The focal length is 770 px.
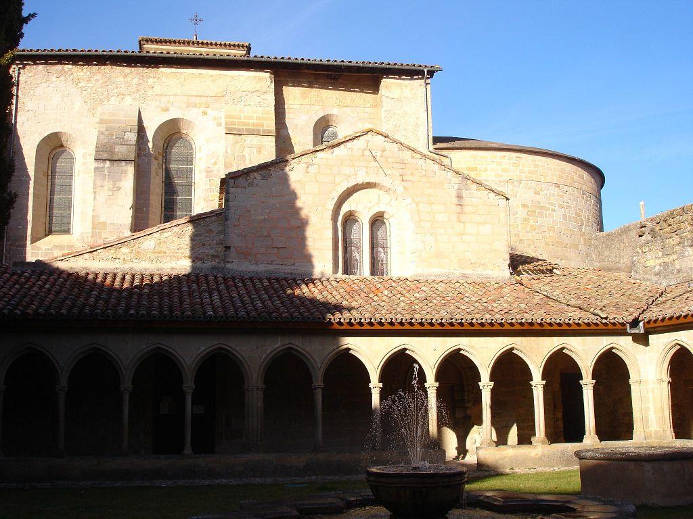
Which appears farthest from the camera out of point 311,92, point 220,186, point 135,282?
point 311,92

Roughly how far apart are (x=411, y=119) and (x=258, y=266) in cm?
752

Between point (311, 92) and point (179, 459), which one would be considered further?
point (311, 92)

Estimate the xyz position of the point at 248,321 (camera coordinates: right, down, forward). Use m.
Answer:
(-1.83, 1.16, 14.38)

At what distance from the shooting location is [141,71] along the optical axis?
21469 millimetres

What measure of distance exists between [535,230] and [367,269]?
801 centimetres

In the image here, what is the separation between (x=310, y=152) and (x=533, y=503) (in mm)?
11018

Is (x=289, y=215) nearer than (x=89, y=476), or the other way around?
(x=89, y=476)

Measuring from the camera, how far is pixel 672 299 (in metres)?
16.0

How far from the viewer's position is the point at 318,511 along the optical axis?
8812mm

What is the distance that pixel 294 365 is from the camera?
16750 mm

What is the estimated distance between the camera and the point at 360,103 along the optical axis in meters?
22.7

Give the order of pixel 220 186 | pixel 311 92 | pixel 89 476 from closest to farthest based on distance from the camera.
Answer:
pixel 89 476, pixel 220 186, pixel 311 92

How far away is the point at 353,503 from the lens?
9266mm

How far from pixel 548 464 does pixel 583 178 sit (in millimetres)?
13213

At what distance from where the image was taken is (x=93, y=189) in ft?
65.5

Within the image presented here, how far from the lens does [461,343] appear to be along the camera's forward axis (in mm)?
15539

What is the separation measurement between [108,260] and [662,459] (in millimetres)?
11852

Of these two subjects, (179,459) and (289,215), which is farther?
(289,215)

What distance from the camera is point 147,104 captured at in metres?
21.3

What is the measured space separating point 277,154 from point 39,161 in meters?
6.45

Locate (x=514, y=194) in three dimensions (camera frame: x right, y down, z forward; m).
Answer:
(5.24, -2.03, 23.92)

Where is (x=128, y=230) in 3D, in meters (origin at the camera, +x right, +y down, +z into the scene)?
(-5.58, -0.74, 19.70)
